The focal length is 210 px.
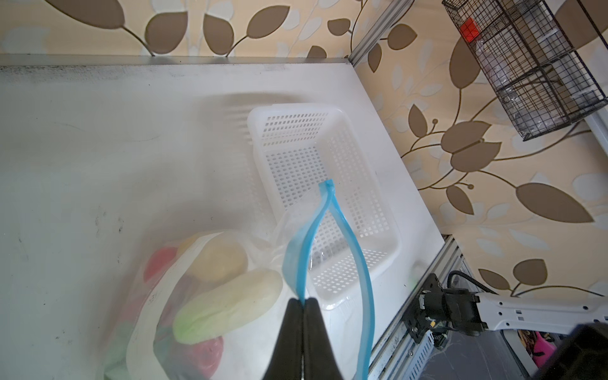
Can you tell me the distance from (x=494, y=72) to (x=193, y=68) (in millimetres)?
668

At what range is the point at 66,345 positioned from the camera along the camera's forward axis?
25.7 centimetres

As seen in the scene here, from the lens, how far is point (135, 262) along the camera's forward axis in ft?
1.023

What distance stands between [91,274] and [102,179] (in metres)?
0.128

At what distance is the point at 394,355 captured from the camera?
486 millimetres

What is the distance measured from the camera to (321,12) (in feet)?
1.861

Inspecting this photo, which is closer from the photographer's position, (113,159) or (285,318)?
(285,318)

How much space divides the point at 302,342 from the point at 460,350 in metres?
0.777

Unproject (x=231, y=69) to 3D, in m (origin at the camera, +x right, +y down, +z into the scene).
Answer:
(-0.173, -0.269, 0.509)

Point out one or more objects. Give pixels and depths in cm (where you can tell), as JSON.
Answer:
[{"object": "basket", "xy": [296, 110], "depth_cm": 43.0}, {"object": "blue zipper", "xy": [296, 263]}, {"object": "pale cabbage", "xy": [226, 306]}]

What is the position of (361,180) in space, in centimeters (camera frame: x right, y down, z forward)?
(13.8, -1.9, 50.5)

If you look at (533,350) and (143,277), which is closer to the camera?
(143,277)

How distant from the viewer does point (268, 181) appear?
0.347 meters

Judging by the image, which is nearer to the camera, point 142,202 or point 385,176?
point 142,202

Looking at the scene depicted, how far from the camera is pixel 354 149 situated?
0.503m

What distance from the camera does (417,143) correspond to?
30.41 inches

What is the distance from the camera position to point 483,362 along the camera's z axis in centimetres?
62.5

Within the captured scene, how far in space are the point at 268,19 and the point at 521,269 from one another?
0.993 meters
